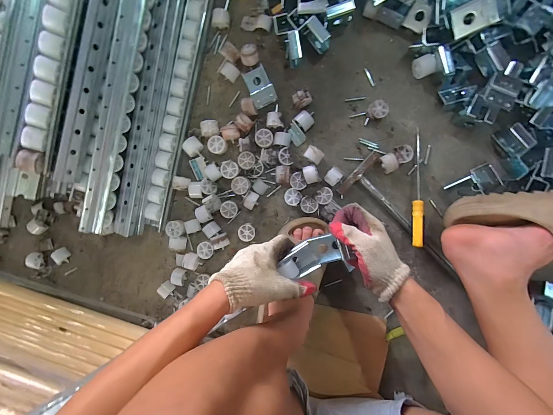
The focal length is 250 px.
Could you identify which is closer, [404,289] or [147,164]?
[404,289]

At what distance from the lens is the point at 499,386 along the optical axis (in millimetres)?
270

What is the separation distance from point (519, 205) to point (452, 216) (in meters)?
0.09

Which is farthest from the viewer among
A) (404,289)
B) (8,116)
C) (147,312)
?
(147,312)

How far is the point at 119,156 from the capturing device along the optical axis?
1.523 ft

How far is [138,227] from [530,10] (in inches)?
30.24

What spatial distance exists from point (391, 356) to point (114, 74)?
736 millimetres

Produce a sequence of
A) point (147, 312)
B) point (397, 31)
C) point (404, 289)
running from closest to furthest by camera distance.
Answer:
1. point (404, 289)
2. point (397, 31)
3. point (147, 312)

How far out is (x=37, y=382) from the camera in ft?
1.94

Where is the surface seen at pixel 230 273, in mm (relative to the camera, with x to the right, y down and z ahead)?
(-61, 89, 339)

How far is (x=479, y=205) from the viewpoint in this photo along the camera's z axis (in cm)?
42.5

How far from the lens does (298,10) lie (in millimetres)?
453

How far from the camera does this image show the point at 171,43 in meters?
0.47

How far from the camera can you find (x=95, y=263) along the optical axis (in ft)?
1.93

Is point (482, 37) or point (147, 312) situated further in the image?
point (147, 312)

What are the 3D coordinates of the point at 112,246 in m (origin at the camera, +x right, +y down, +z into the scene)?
(-0.373, 0.088, 0.579)

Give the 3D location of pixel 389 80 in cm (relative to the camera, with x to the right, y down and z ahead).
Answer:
(21.9, -24.7, 49.3)

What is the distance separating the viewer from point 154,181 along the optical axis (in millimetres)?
508

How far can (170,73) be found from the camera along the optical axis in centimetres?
48.5

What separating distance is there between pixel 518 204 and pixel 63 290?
3.073ft

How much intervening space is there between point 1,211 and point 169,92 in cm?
36.7

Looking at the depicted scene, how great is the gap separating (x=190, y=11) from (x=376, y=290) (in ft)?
1.94

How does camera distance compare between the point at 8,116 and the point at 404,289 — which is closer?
the point at 404,289
